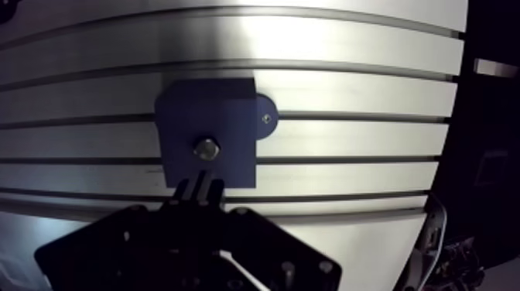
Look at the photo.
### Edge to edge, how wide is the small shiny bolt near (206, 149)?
1.7 cm

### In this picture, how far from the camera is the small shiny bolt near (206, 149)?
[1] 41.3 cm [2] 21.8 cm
2

